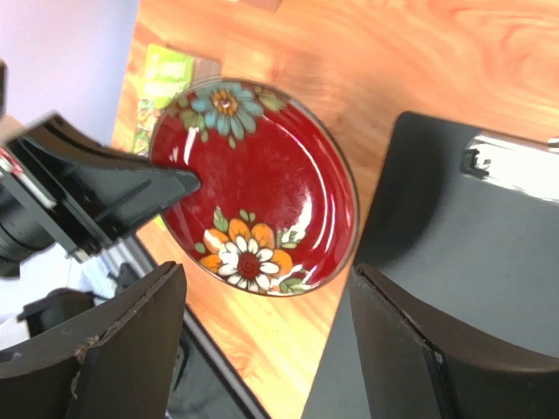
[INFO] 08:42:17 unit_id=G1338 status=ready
Along the viewing direction, how far away is the surface at [189, 396] (metres)? Number only. 0.528
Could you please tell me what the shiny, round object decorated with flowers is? It is a plate or shallow dish.
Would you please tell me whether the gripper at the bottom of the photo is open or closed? The gripper at the bottom is open, with a clear gap between its two dark fingers.
How far into the scene is the surface at [260, 368], counting from the camera (metres)? Number only. 0.436
What's the depth of the dark red flowered plate seen at [255, 183] in this frame (metres)? Number only. 0.306
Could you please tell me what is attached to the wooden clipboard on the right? The clipboard-like board on the right is actually black or dark grey rather than wooden, and it has a shiny metal clip attached.
Could you figure out which of the surface at [328, 367] and the surface at [115, 399] is farther away? surface at [328, 367]
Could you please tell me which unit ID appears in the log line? The unit ID in the log line is G1338.
